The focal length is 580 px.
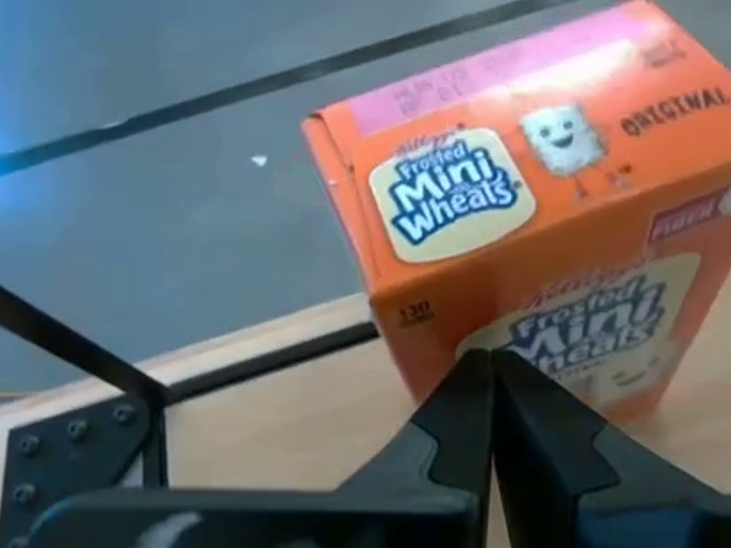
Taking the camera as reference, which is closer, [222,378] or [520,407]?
[520,407]

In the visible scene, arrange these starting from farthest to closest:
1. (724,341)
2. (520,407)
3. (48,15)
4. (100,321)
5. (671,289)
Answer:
(48,15)
(100,321)
(724,341)
(671,289)
(520,407)

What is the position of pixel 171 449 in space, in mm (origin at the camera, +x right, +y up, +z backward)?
(-66, -61, -209)

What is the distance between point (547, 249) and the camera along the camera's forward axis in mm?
81

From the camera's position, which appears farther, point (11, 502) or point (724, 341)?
point (11, 502)

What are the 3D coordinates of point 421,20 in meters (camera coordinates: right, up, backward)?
(0.167, 0.744, -1.680)

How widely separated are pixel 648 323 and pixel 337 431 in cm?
11.3

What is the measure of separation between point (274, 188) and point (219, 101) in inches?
15.41

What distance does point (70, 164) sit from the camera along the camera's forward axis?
1.700 metres

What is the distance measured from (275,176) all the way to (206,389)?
131.4cm

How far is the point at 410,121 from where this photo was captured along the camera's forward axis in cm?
9.4

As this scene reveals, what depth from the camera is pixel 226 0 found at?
1937 mm

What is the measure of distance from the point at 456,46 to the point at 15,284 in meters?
1.295

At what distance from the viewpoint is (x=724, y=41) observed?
1.388m

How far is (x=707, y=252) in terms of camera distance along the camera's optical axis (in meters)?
0.094

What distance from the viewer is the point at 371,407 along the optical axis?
19.5 centimetres

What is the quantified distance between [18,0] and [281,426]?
8.323 feet

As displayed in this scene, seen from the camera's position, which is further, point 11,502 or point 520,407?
point 11,502

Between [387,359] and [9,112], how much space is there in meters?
2.057

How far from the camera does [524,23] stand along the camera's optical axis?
1.581m

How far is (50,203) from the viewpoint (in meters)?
1.643

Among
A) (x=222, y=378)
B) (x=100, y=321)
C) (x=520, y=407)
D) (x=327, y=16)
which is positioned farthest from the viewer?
(x=327, y=16)

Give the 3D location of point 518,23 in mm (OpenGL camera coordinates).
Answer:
(436, 710, -1586)
